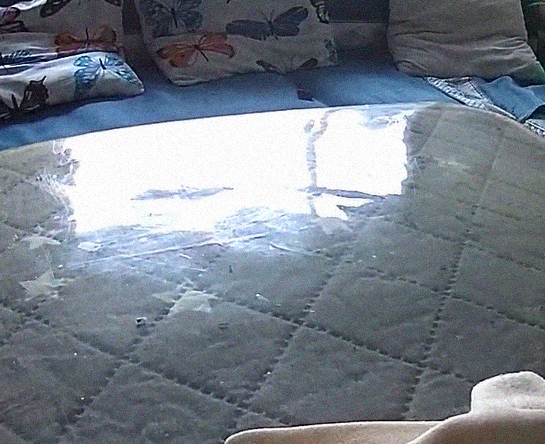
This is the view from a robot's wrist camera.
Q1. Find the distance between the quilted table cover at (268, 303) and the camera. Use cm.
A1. About 26.0 centimetres

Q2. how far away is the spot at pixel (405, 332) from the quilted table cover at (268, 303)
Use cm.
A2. About 6.3 centimetres

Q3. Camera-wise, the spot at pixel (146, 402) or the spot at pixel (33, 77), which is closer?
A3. The spot at pixel (146, 402)

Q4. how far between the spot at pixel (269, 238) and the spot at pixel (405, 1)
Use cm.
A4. About 185.3 centimetres

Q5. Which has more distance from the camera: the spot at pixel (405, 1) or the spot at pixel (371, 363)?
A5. The spot at pixel (405, 1)

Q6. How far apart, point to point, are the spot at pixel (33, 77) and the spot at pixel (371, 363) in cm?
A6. About 142.8 centimetres

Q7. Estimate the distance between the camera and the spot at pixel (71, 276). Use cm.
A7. About 27.3 centimetres

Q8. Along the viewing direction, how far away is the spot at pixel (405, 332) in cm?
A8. About 24.6 centimetres

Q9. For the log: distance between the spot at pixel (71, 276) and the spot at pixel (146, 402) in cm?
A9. About 9.4 centimetres

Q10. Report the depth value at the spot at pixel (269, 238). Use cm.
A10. About 30.8 centimetres

